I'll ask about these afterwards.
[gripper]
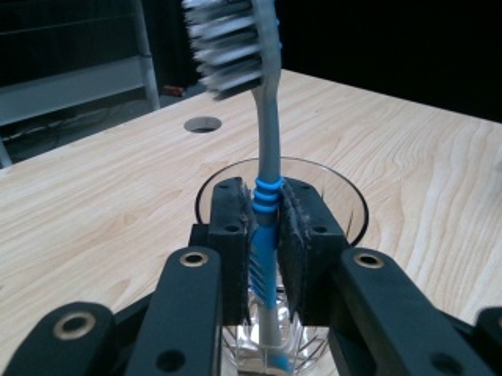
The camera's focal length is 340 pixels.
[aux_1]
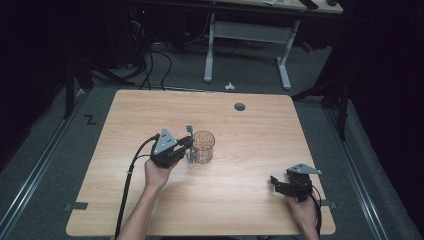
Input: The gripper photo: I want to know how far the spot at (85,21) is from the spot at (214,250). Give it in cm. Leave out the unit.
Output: 175.3
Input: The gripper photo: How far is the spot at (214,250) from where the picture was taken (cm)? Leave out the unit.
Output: 7.9
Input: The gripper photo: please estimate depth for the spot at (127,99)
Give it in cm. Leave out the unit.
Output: 209.2
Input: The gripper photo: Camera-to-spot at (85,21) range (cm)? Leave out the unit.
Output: 147.4
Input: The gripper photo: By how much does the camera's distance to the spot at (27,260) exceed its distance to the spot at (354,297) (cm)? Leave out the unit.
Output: 18.8
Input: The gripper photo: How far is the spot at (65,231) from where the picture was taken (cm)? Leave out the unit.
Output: 28.2
